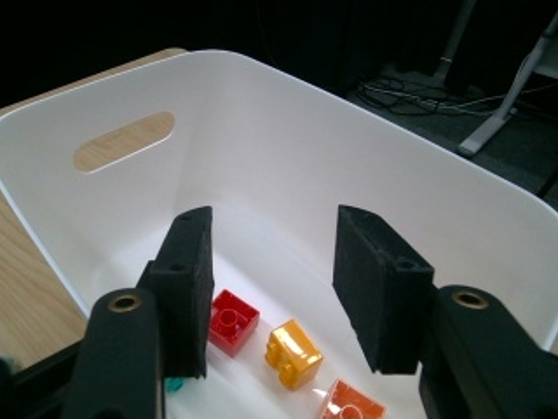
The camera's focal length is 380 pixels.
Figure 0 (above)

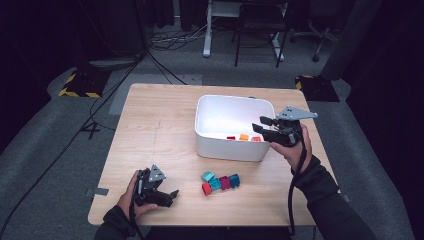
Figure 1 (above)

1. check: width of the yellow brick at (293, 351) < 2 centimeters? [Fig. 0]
No.
